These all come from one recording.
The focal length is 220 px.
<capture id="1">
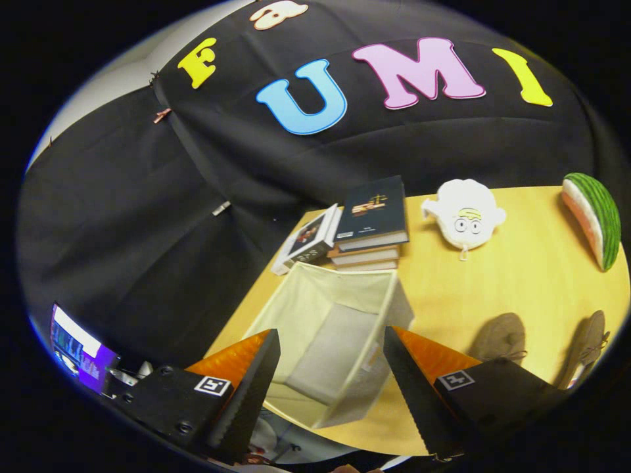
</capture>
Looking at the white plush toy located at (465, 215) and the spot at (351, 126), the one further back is the spot at (351, 126).
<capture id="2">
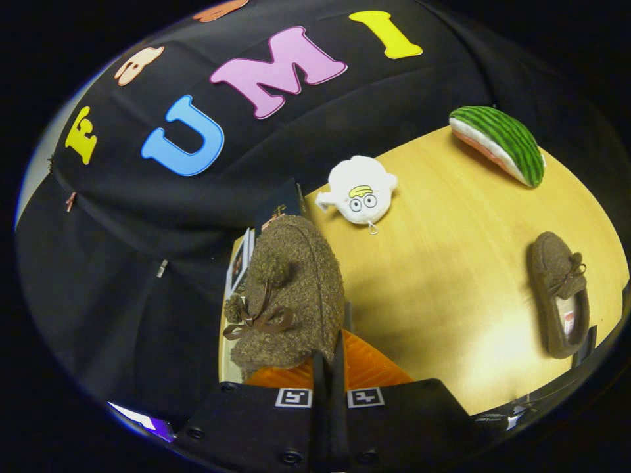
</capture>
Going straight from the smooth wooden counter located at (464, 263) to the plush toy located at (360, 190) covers 275 millimeters.
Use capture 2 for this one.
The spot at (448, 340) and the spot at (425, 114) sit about 809 millimeters from each other.
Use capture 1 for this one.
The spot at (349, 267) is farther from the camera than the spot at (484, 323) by 263 millimeters.
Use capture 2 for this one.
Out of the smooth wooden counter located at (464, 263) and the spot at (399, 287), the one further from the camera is the spot at (399, 287).
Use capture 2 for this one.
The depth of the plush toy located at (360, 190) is 456 millimeters.
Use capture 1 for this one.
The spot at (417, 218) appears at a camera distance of 597 millimeters.
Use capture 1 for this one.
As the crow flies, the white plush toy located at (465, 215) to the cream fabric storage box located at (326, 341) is 420 millimeters.
